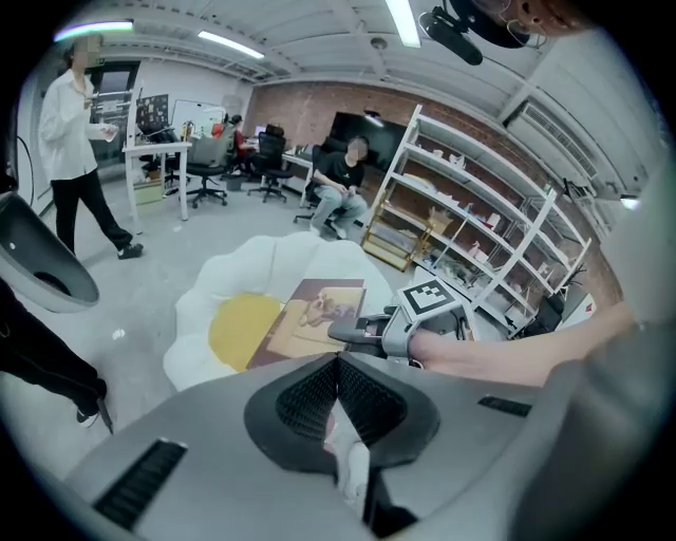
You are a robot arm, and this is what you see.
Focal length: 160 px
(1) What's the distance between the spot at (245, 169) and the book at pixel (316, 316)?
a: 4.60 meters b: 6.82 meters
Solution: a
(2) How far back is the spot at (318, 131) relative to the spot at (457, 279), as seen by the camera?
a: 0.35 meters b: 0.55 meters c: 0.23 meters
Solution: b
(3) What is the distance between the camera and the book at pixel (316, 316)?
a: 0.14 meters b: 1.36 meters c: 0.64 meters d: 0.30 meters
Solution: d
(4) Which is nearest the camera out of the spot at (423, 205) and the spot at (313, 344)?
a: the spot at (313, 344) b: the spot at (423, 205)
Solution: a
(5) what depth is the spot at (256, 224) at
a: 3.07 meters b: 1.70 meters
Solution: b
